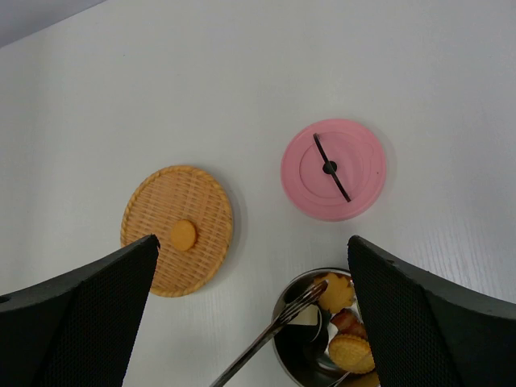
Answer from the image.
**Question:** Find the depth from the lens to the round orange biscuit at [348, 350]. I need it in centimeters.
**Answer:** 31.0 cm, roughly.

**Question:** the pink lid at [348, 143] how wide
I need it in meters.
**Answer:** 0.121 m

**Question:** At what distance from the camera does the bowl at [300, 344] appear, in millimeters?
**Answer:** Around 337 mm.

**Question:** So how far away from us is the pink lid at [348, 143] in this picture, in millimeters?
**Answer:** Somewhere near 371 mm.

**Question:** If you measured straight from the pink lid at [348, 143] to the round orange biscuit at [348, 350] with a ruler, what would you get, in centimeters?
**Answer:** Around 22.4 cm, point to point.

